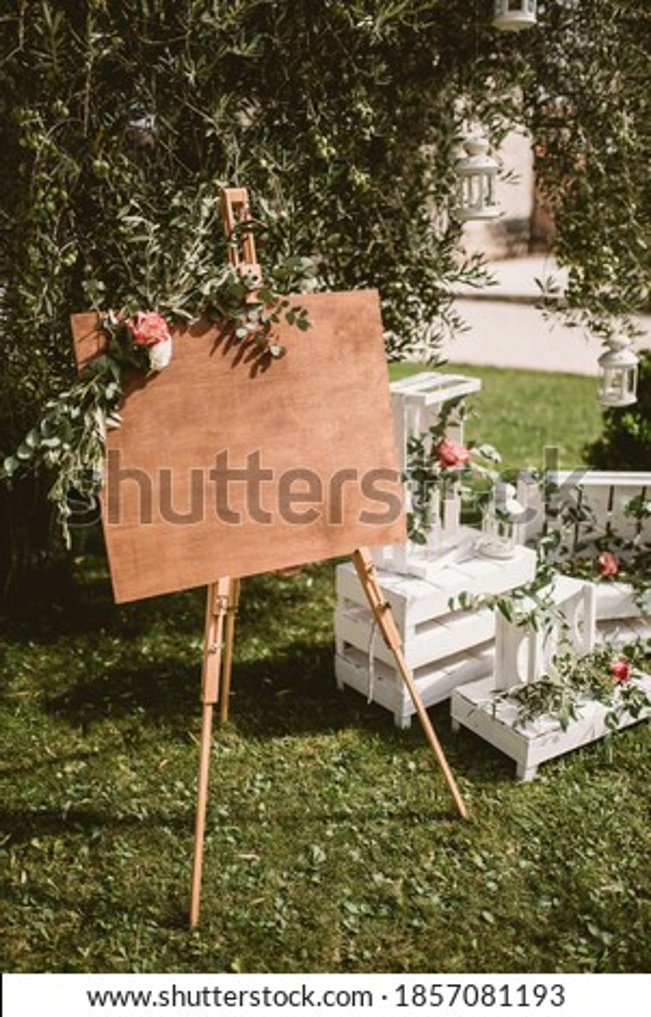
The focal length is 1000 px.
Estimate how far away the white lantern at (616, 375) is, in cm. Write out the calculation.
Endpoints: (618, 334), (618, 408)
Actual span ≈ 38.1 cm
Apparent span = 408 - 334 = 74 px
Depth = focal length * actual span / apparent span = 1000 * 38.1 / 74 = 514.9 cm
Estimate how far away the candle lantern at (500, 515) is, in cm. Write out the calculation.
Endpoints: (509, 483), (491, 558)
Actual span ≈ 36.0 cm
Apparent span = sqrt((509 - 491)^2 + (558 - 483)^2) = 77 px
Depth = focal length * actual span / apparent span = 1000 * 36.0 / 77 = 467.5 cm
